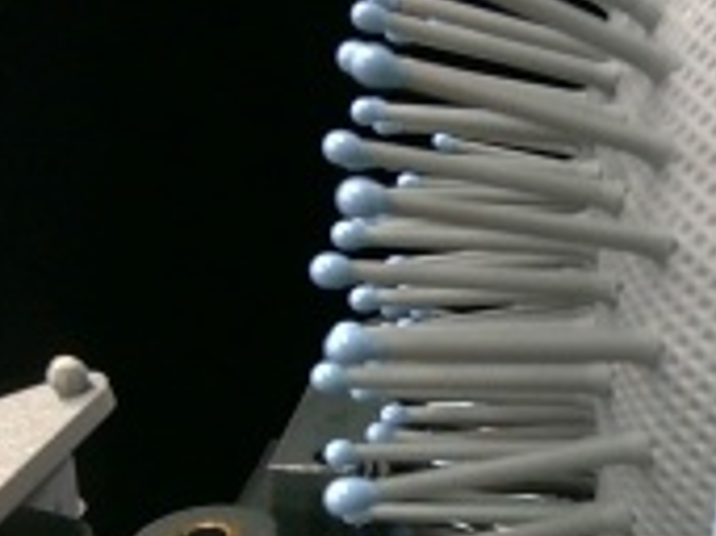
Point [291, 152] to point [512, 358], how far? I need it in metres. ~1.29 m
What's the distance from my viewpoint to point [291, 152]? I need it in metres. ~1.35 m
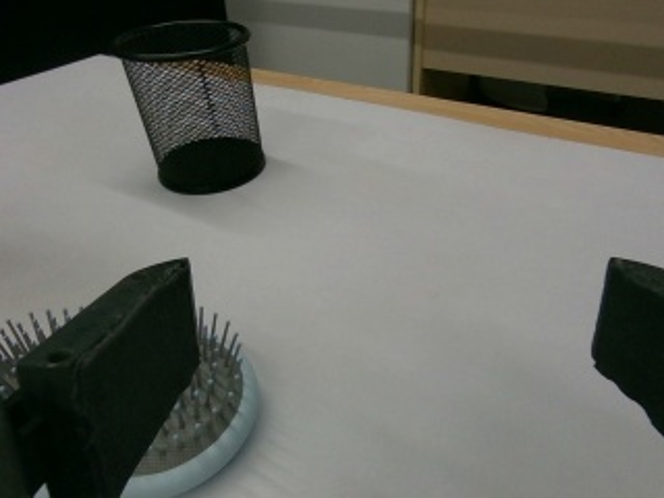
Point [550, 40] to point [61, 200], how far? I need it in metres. ~1.31 m
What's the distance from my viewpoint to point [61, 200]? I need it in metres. ~0.33 m
